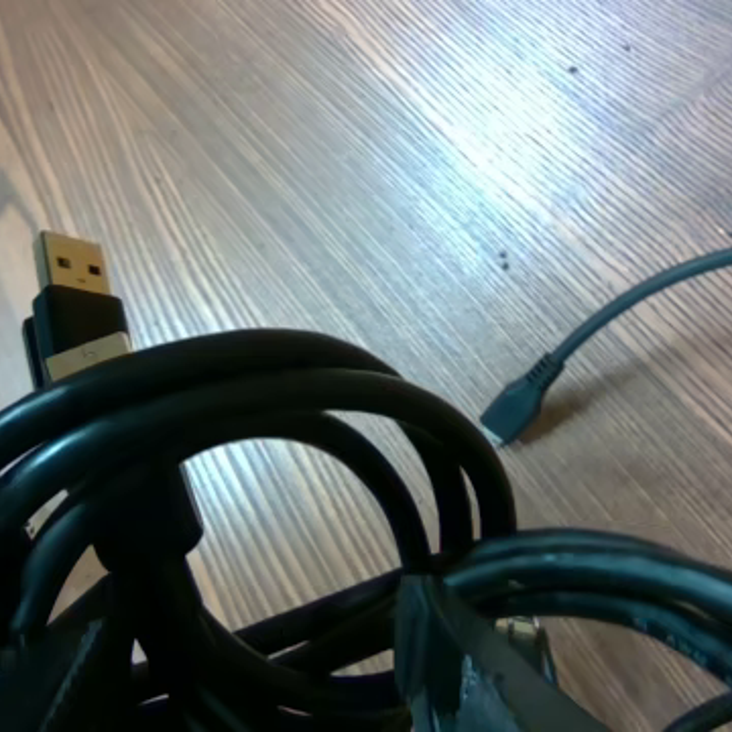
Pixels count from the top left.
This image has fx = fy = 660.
Query: What distance is the small plug at 513,409 from the camera at?
Result: about 257 millimeters
Query: Determine the left-right offset of the small plug at 513,409 from the fingertips.
Result: 92 millimeters right
